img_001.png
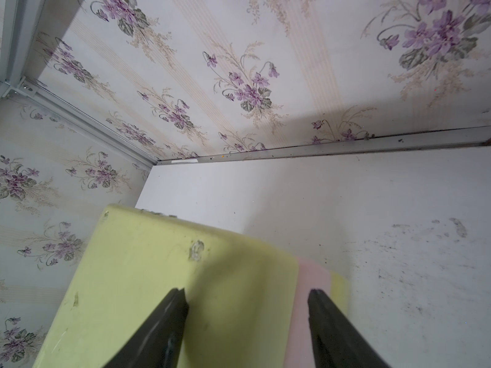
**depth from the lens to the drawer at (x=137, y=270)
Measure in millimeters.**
~142 millimetres

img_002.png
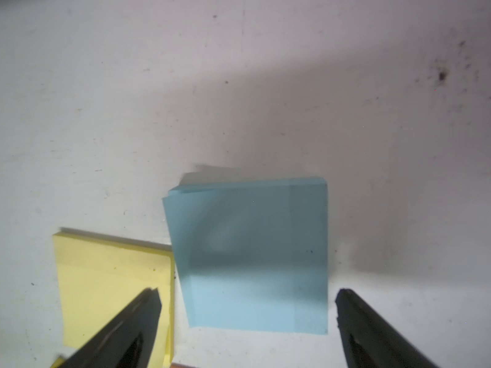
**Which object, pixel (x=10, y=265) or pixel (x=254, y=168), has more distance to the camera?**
pixel (x=10, y=265)

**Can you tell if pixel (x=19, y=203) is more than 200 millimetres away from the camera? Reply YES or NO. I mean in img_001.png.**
YES

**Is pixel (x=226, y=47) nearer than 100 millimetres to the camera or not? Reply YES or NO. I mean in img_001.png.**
NO

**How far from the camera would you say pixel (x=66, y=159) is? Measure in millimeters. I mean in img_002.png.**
~113 millimetres

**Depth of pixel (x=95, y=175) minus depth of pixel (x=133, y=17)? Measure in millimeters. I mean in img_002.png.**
~20 millimetres

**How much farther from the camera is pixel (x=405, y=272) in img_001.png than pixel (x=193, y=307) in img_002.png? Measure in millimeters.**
117 millimetres

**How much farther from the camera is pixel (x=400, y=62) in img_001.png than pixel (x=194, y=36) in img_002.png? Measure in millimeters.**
142 millimetres

